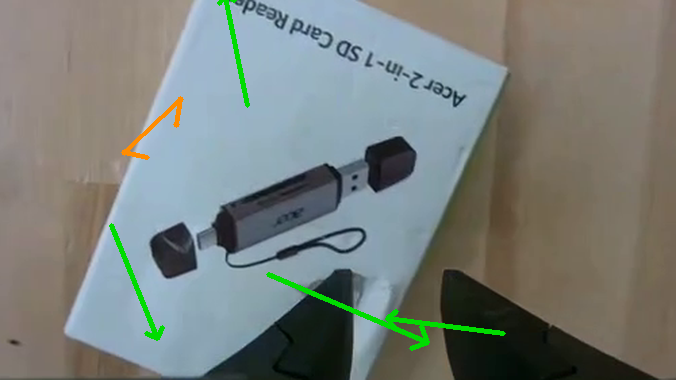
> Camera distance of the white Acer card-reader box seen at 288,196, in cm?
13.5 centimetres
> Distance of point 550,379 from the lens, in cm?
5.6 centimetres
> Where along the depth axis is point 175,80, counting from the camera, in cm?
13.4 centimetres
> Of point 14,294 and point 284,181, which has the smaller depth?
point 284,181
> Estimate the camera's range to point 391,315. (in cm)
13.9 centimetres
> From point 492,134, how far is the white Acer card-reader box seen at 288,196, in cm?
7.5 centimetres
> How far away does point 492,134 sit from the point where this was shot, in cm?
15.2 centimetres
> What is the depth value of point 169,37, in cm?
15.3 centimetres
